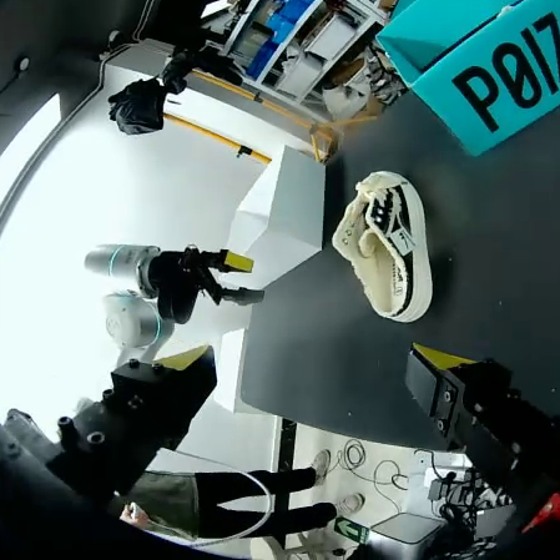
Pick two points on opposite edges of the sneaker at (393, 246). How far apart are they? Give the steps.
Physical size ≈ 12.5 cm
Edges: (340, 253), (426, 243)
Size in pixels = √((426 - 340)² + (253 - 243)²) = 87 px
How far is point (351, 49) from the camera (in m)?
1.942
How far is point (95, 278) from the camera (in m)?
0.381
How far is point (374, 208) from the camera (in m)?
0.341
